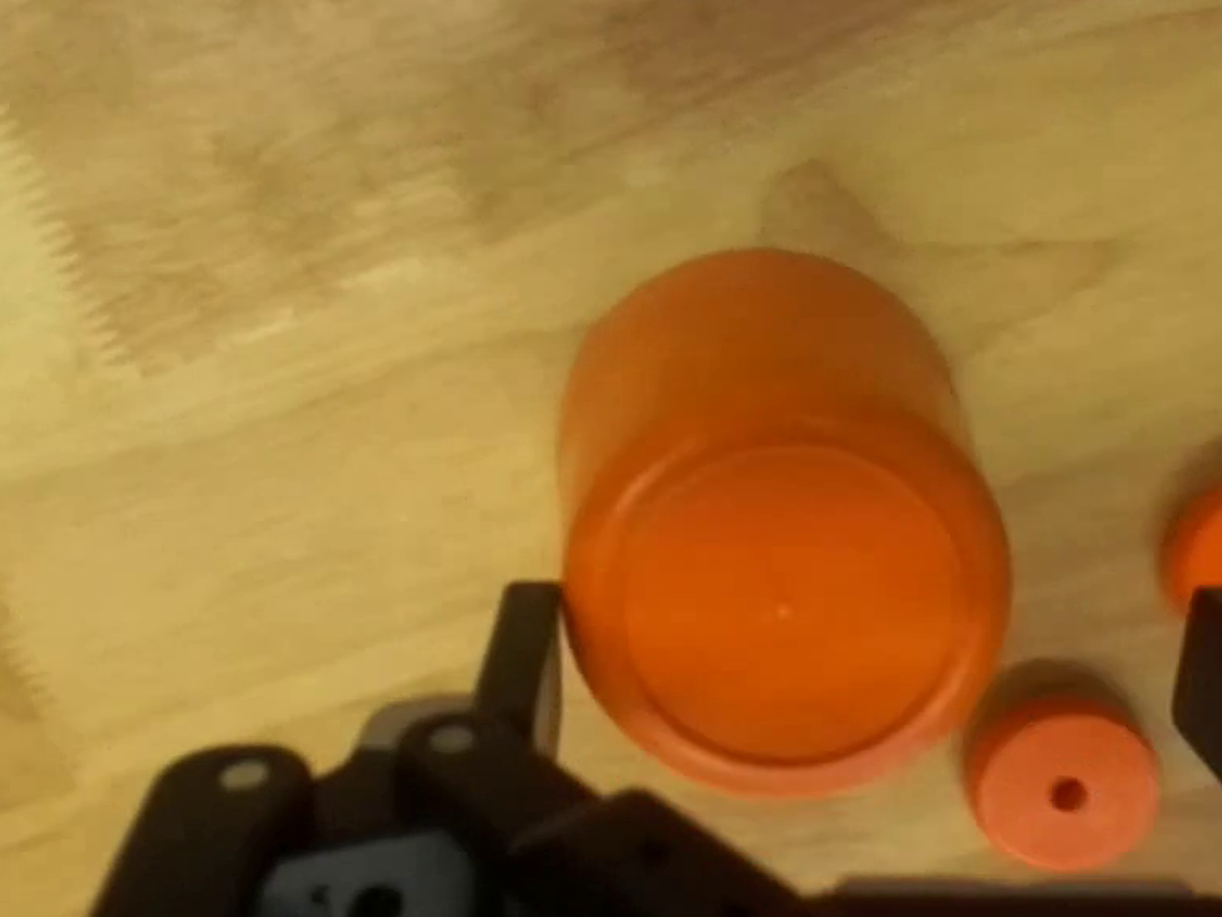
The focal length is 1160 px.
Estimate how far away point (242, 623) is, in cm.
24.1
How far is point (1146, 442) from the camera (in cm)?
22.1
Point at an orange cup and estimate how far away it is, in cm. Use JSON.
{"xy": [790, 576], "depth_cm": 15.4}
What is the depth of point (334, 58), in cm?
20.9
